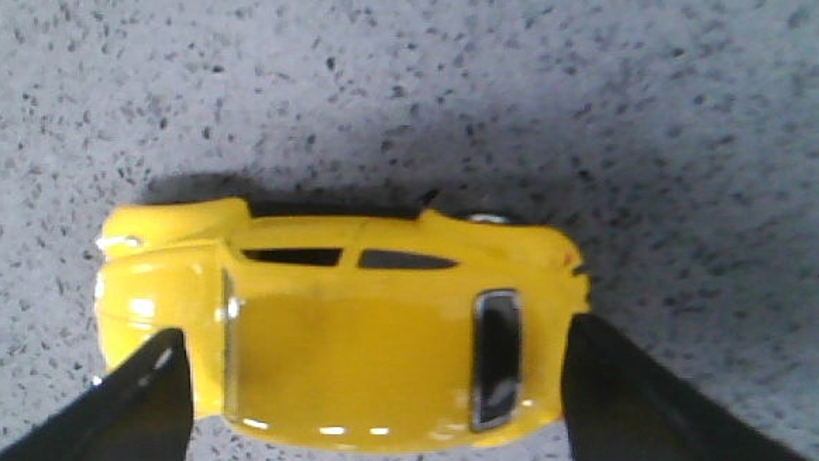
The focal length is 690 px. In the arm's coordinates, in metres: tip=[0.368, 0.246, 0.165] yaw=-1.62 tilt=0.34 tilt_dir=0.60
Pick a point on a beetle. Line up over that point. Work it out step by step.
Beetle: pixel (351, 334)
Spot straight below the gripper: (399, 359)
Offset right in the picture ~ -0.009 m
Offset up in the picture ~ 0.005 m
Picture right, in the arm's axes = (cos(yaw), sin(yaw)) = (cos(-1.62), sin(-1.62)) = (-0.049, -0.999)
Picture up, in the arm's axes = (-sin(yaw), cos(yaw)) = (0.999, -0.049)
Move = offset right * picture right + offset up * picture up = -0.009 * (-0.049, -0.999) + 0.005 * (0.999, -0.049) = (0.005, 0.009) m
New position = tip + move = (0.368, 0.246) + (0.005, 0.009) = (0.373, 0.255) m
Length of the move = sqrt(0.005**2 + 0.009**2) = 0.010 m
Lined up before the move (within 0.02 m)? 0.010 < 0.02, so yes
